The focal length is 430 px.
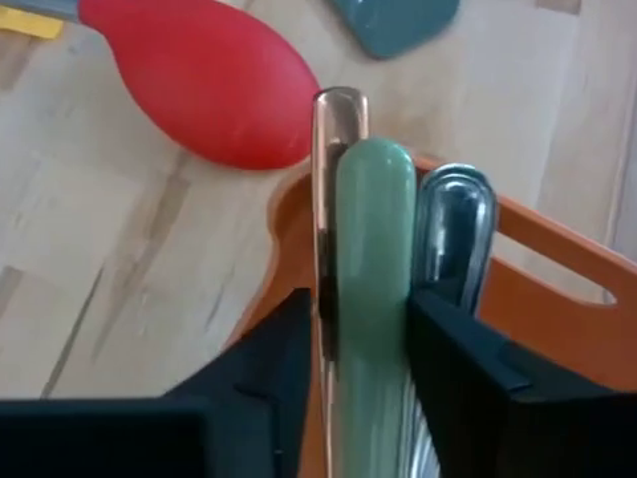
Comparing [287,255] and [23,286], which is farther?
[23,286]

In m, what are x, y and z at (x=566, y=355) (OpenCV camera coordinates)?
(0.084, 0.040, 0.146)

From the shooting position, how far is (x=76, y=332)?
18.7cm

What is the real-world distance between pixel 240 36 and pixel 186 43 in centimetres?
2.3

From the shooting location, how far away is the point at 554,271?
182mm

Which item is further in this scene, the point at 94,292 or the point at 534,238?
the point at 94,292

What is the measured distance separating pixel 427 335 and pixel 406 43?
17.0 centimetres

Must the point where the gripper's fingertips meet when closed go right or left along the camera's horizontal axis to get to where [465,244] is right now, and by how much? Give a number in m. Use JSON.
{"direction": "right", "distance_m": 0.023}

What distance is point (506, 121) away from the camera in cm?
20.2

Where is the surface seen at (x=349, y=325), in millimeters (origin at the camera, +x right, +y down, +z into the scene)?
(7, 20, 99)

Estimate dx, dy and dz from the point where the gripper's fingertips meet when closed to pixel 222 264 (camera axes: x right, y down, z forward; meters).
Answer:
(-0.054, -0.007, 0.082)

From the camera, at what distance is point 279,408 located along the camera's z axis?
0.208ft

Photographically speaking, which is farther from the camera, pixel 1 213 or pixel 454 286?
pixel 1 213

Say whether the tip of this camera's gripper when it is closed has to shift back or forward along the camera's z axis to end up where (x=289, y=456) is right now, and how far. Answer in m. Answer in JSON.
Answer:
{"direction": "back", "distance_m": 0.034}

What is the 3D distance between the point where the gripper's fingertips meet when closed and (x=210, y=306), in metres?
0.10

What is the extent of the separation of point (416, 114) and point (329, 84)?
0.04m

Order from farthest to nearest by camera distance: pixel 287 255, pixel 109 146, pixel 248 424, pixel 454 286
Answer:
pixel 109 146 → pixel 287 255 → pixel 454 286 → pixel 248 424

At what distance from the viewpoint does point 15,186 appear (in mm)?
207

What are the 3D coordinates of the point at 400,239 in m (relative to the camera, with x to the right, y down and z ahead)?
(0.018, 0.000, 0.095)

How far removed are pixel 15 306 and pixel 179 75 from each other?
0.407ft

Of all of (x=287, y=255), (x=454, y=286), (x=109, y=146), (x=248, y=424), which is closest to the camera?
(x=248, y=424)

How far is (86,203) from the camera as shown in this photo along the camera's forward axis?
0.664 ft

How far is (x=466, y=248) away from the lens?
0.337ft

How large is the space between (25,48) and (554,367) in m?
0.28

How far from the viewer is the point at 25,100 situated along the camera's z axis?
22.0 centimetres

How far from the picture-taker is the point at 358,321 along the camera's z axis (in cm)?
9.8

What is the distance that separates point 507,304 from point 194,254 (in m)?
0.13
